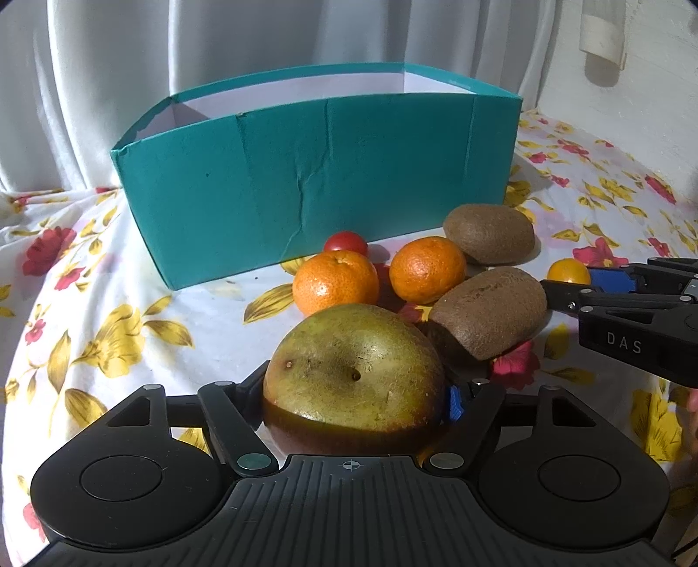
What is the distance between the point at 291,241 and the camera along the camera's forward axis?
214mm

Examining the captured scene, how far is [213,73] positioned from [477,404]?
42.7 centimetres

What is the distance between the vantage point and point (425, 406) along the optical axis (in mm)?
92

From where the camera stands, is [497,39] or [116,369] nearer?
[116,369]

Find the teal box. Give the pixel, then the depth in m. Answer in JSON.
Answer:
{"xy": [306, 183], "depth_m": 0.188}

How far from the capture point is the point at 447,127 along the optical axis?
0.19 meters

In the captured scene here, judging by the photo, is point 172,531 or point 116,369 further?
point 116,369

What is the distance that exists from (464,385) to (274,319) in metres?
0.12

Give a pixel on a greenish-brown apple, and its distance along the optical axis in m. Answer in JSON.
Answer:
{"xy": [354, 375], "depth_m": 0.098}

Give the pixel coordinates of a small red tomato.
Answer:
[347, 242]

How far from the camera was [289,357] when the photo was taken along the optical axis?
103 millimetres

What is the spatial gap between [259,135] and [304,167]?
34 millimetres

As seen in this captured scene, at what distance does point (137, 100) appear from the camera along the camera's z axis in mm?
285

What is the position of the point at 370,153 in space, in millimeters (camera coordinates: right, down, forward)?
(13, -82, 187)

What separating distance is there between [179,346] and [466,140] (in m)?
0.23

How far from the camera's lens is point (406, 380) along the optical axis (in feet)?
0.31

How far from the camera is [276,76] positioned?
0.30 meters

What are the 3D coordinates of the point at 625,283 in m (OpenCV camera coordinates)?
(0.179, -0.003, 0.155)

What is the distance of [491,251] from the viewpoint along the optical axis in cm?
20.1

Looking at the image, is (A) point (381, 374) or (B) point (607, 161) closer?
(A) point (381, 374)
